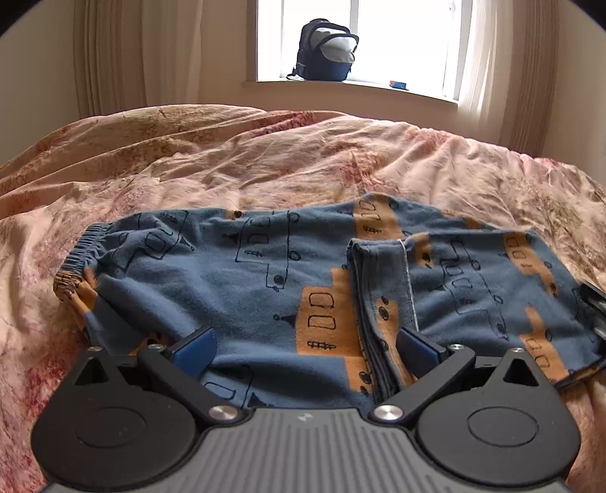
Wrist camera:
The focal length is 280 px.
Is the gap between the camera and the folded blue pants at (288, 288) smaller than 4in? -> No.
Is the gap between the camera and the pink bedspread at (265, 159) smaller than 6in? -> No.
Is the gap between the camera and pixel (188, 102) smaller than 80in? -> Yes.
Is the gap between the camera and pixel (355, 149) smaller than 30in? -> Yes.
Is the gap between the camera and pixel (455, 122) smaller than 40in? -> No.
Is the gap between the camera and pixel (225, 364) smaller than 2in? -> No.
Give the depth of pixel (186, 256) relative to the camera. Answer in a sentence. -> Pixel (186, 256) appears at a camera distance of 7.8in.
